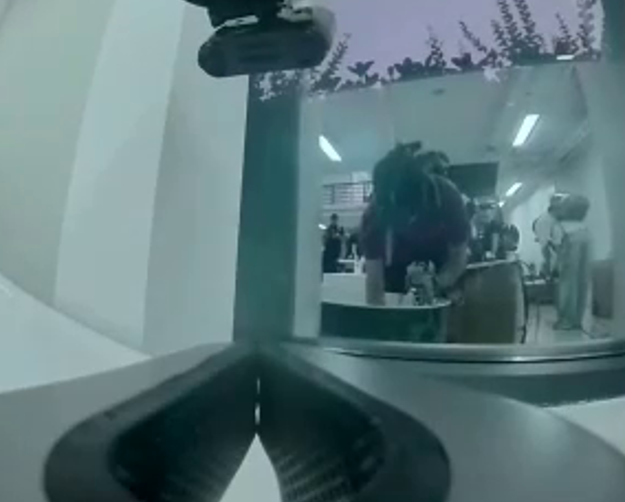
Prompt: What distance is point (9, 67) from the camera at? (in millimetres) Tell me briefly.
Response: The estimated depth of point (9, 67) from the camera is 942 mm.

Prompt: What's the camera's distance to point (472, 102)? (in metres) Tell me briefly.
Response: The distance between the lens and point (472, 102) is 0.703 m.

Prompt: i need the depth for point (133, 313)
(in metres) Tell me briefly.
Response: In this image, the depth of point (133, 313) is roughly 0.374 m.

